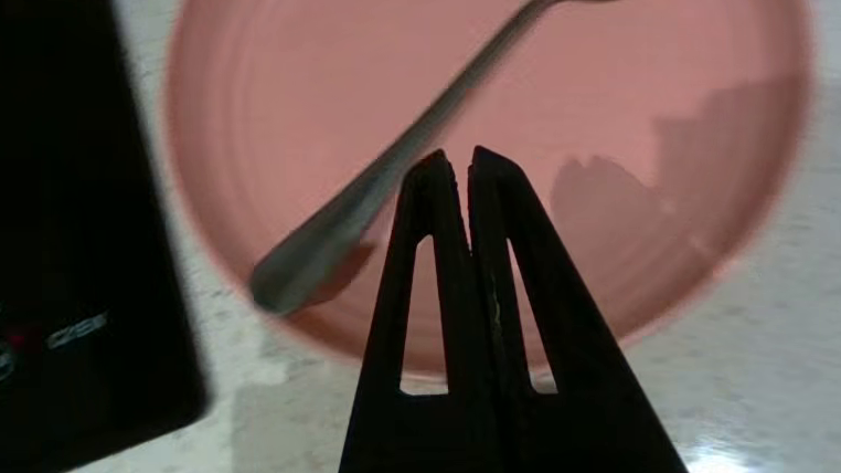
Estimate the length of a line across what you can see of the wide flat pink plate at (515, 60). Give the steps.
True span ≈ 20.6 cm
Edges: (177, 18), (811, 97)
Span in the image = √((811 - 177)² + (97 - 18)²) = 639 px
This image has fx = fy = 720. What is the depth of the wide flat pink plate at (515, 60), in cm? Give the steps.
Depth = focal length · true span / span in the image = 720 · 20.6 / 639 = 23.2 cm
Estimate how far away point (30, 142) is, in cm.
26.6
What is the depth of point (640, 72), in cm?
22.8
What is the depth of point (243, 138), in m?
0.247
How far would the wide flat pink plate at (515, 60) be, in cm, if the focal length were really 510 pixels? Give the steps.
Depth = focal length · true span / span in the image = 510 · 20.6 / 639 = 16.4 cm
